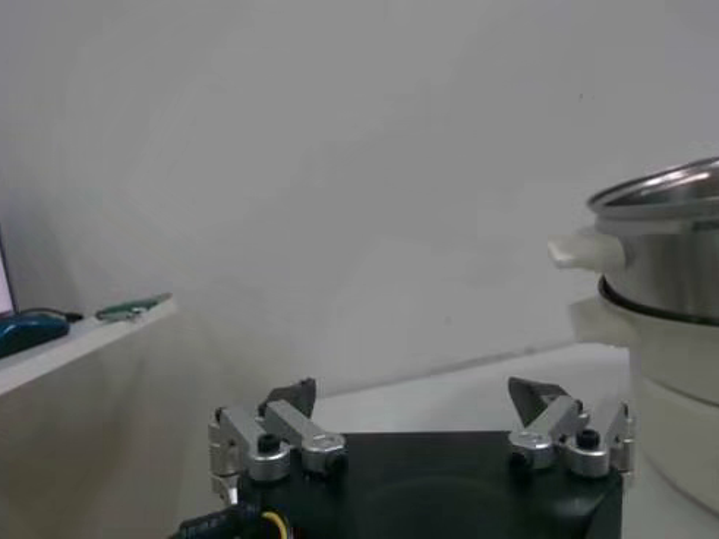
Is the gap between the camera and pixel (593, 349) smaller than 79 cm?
yes
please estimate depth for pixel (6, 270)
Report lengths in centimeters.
roughly 72.5 cm
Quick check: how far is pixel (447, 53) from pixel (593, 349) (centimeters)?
roughly 43.6 cm
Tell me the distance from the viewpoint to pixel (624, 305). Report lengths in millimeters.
roughly 331 mm
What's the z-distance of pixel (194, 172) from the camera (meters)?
roughly 0.717 m
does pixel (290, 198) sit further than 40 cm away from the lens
yes
